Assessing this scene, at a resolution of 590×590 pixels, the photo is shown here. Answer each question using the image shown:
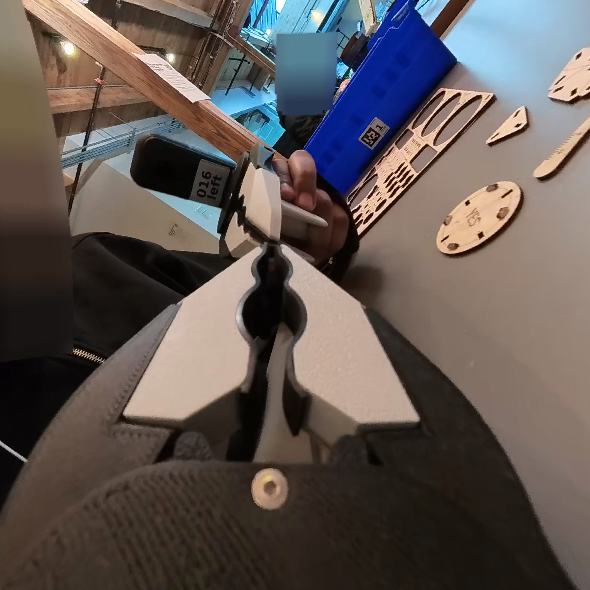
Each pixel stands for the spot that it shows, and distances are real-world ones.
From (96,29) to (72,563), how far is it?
2.48 meters

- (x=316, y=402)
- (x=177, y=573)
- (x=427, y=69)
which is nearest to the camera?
(x=177, y=573)

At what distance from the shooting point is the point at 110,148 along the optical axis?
13.216 ft

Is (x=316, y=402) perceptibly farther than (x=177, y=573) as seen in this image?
Yes

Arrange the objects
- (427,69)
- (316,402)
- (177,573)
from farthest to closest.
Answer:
(427,69) > (316,402) > (177,573)

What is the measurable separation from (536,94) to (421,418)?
26.7cm

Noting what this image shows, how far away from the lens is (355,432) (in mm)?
66

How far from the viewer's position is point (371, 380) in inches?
2.96

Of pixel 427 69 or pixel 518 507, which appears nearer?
pixel 518 507

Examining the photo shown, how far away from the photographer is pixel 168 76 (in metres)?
1.79

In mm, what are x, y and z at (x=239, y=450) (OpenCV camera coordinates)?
(-50, 135, 277)

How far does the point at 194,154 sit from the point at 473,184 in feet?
0.71

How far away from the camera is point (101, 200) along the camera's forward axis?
4.00m

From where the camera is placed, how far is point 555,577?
5.0 cm

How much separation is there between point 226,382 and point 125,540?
0.105 ft

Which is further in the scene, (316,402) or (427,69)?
(427,69)

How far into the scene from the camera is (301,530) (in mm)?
48

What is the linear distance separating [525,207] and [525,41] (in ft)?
0.76

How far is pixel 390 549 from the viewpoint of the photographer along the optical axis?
47mm

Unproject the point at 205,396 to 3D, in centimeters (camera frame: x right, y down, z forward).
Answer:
(-2.0, 2.2, 6.8)

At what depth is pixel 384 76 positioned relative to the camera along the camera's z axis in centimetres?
43.7

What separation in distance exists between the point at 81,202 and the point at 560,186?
508.9 centimetres

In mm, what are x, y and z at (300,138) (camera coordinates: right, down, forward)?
(22, -955, 1846)
